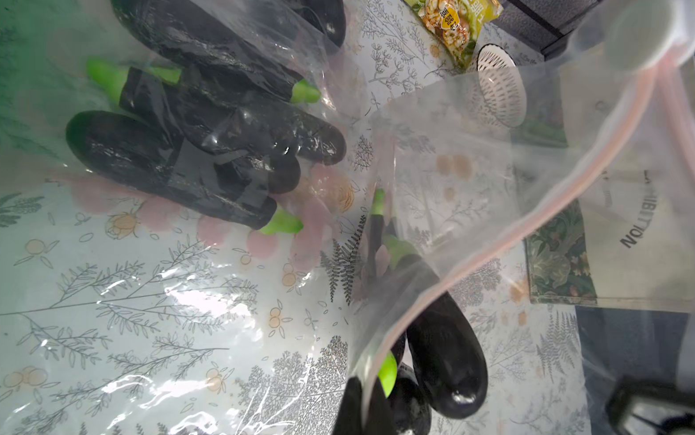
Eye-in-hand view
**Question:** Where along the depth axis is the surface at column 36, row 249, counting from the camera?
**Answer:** 20.3 cm

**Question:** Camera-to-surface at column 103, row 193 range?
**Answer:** 22.5 cm

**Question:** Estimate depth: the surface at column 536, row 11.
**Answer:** 56.0 cm

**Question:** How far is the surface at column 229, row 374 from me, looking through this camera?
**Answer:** 24.6 cm

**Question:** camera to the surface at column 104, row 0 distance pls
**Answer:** 24.3 cm

